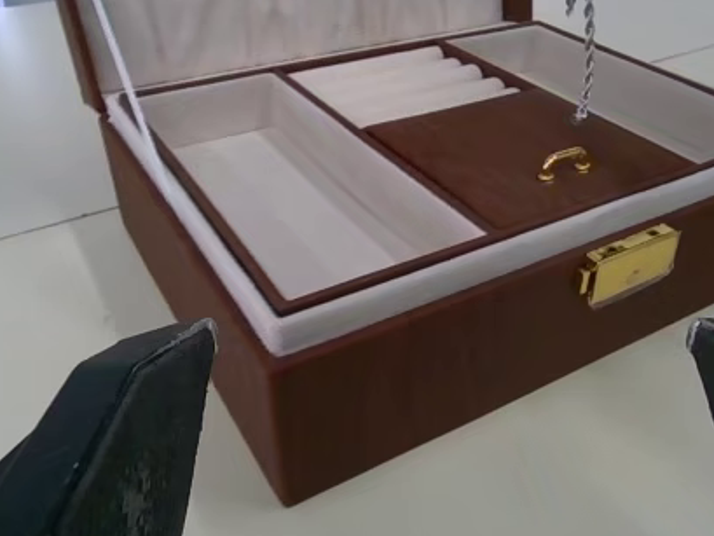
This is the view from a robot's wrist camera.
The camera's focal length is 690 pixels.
**What's the distance to the point at 531,234 from the camera position?**
Somewhere near 7.2 inches.

**What's the depth to the point at 400,61?**
Close to 12.0 inches.

**Along the viewing direction, how far away is the point at 589,451?**
The camera is 7.6 inches from the point at 589,451.

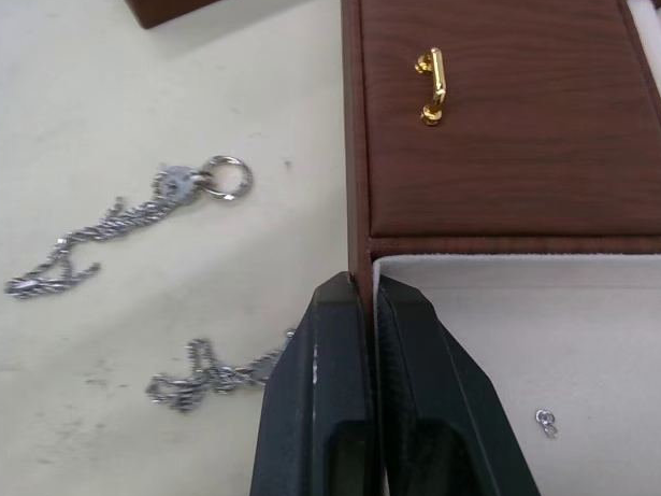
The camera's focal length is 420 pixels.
**What's the distance to the point at 393,270 from the camera position?**
Somewhere near 3.6 inches.

**What's the depth to the point at 172,391?**
Close to 5.3 inches.

**Along the viewing direction, how far away is the point at 403,252?**
The camera is 3.5 inches from the point at 403,252.

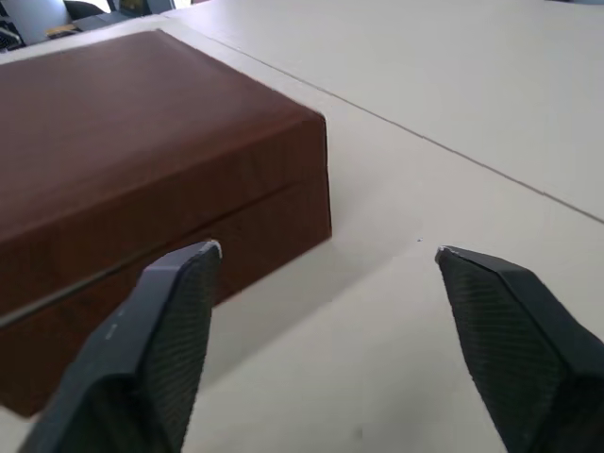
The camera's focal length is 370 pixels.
**What's the distance to the point at 119,97 from the camera position?**
Somewhere near 7.8 inches.

**What's the depth to the point at 601,233?**
Close to 7.4 inches.

**Along the viewing direction, how far away is the point at 233,111?**
The camera is 6.6 inches from the point at 233,111.

